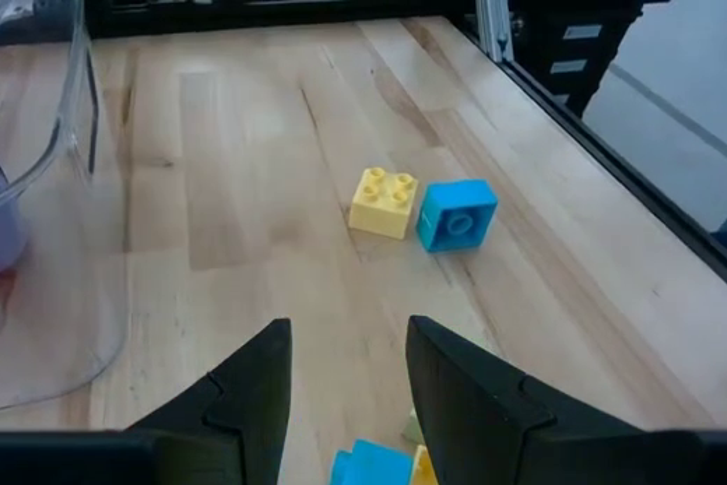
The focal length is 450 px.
### Could you tell me whether the yellow block seen at x=386, y=189 would fit into a gap 1 cm wide? Reply YES or NO.
NO.

### In the real world, how wide is the blue block seen at x=457, y=208? I need it in cm.
3.8

### Could you work out the distance between the blue block seen at x=457, y=208 and the yellow block seen at x=386, y=189? I need it in cm.
4.3

